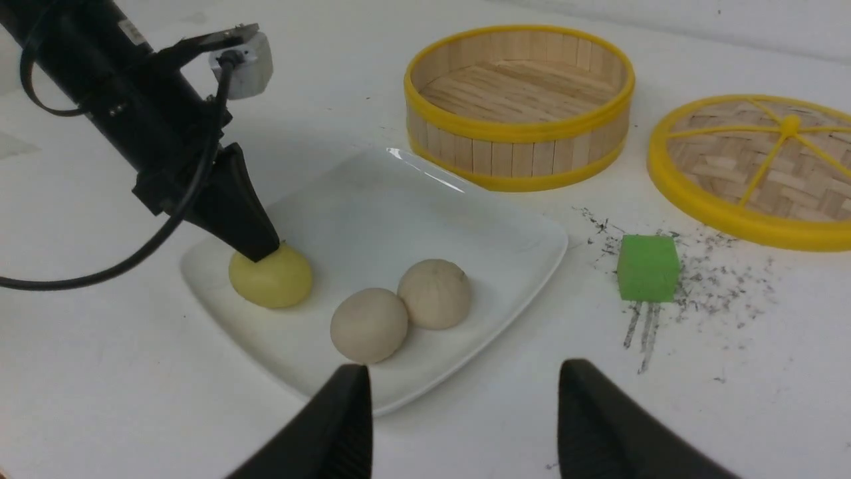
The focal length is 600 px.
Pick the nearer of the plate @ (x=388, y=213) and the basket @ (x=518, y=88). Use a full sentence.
The plate @ (x=388, y=213) and the basket @ (x=518, y=88) differ in depth, and the closer of them is the plate.
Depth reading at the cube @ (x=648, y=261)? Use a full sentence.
The scene depth at the cube @ (x=648, y=261) is 42.2 cm.
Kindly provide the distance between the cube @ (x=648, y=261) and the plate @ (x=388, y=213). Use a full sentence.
The vector from the cube @ (x=648, y=261) to the plate @ (x=388, y=213) has a length of 22.2 cm.
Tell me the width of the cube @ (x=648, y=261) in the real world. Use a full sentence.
To grasp the cube @ (x=648, y=261), the gripper must open about 4.1 cm.
